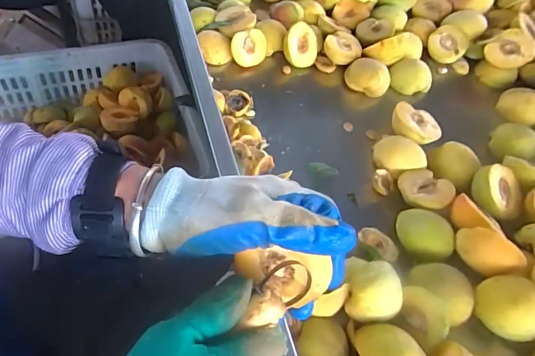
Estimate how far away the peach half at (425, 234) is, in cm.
43.6
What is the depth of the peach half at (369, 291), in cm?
35.5
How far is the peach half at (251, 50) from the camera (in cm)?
58.3
